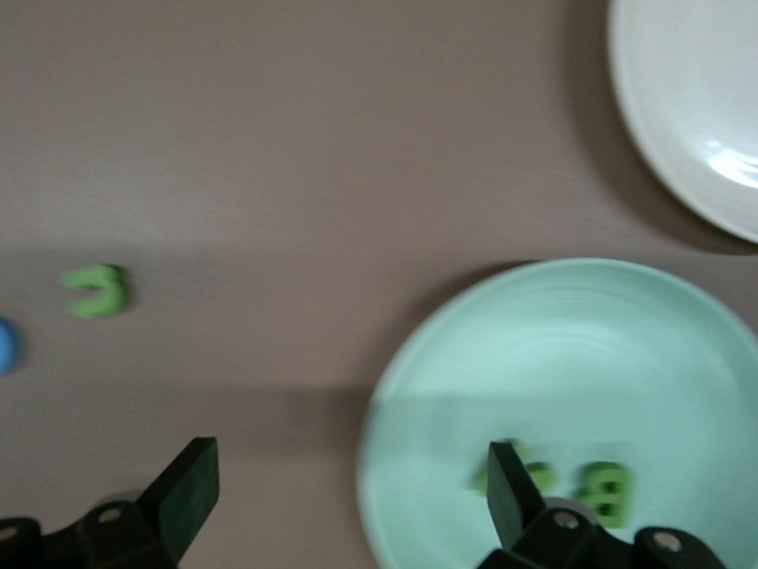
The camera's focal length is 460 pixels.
Relative to my gripper, is the plate at 596,362 on the left or the right? Tell me briefly. -> That's right.
How far does the hand need to go straight ahead to be even with the plate at 596,362 (inches)? Tell me briefly. -> Around 2.4 inches to go.
In the wrist camera image, does the gripper need to move up or down to point straight at the plate at 596,362? Tell me briefly. -> Go up.
